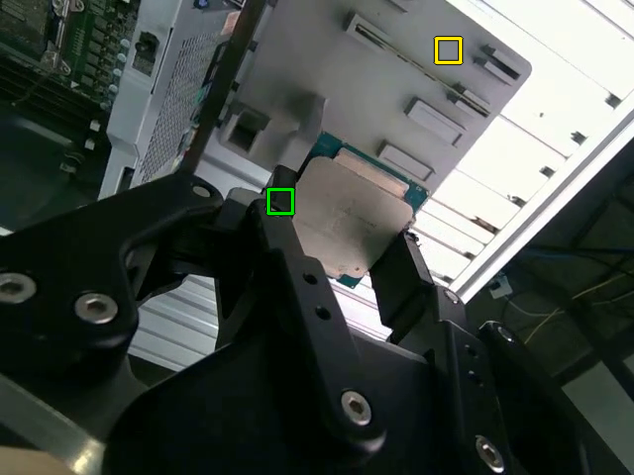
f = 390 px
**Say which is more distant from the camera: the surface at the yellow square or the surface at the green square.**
The surface at the yellow square

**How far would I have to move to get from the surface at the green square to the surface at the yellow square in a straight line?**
Approximately 0.287 metres

